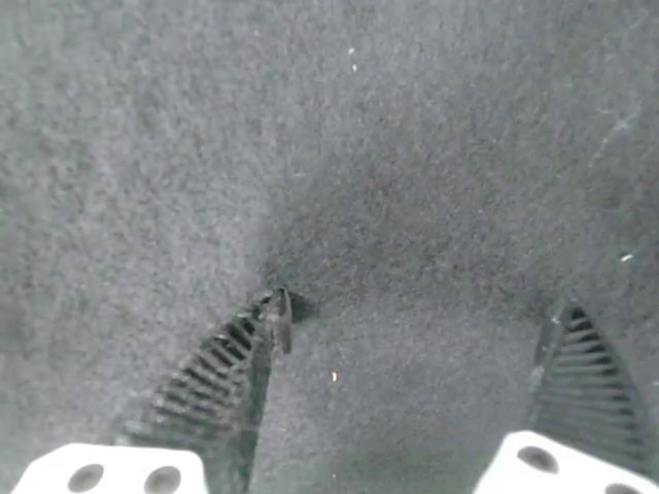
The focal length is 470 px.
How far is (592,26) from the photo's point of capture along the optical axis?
9.7cm

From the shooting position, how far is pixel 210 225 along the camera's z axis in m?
0.111

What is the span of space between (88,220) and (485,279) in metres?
0.098

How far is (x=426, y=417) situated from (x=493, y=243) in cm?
5.6

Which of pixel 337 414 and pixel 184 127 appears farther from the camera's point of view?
pixel 337 414

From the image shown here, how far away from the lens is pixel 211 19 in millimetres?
94

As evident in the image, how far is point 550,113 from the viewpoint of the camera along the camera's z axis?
0.339 ft

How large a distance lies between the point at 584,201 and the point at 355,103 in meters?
0.059

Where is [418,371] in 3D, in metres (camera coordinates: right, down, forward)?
(0.026, 0.036, 0.129)

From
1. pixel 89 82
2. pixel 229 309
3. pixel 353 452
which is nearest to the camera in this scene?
pixel 89 82

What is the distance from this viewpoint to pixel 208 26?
0.312 feet

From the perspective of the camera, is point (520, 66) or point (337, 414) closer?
point (520, 66)

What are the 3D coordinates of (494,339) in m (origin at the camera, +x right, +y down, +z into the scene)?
(0.046, 0.027, 0.126)

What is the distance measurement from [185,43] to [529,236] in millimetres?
90

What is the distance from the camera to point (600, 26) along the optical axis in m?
0.097

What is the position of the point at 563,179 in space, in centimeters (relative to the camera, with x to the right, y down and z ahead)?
(5.6, -1.4, 10.9)

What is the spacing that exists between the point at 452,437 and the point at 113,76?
0.130 metres

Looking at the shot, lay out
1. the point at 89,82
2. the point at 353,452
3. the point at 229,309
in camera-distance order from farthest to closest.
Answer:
the point at 353,452
the point at 229,309
the point at 89,82

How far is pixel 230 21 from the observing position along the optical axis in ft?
0.311

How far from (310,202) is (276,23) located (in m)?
0.038

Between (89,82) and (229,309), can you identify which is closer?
(89,82)

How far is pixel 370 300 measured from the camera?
120mm

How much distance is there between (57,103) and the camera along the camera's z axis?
100 mm
